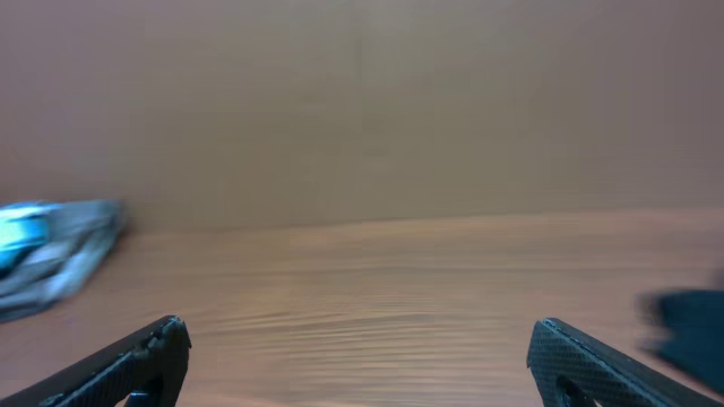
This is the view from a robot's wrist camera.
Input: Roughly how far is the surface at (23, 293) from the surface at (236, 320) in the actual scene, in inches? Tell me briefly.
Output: Around 13.9 in.
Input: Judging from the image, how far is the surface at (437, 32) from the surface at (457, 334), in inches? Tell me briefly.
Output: Roughly 15.9 in.
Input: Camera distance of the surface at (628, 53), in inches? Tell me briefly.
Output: 19.0 in.
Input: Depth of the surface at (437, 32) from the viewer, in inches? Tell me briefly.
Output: Depth: 20.4 in.
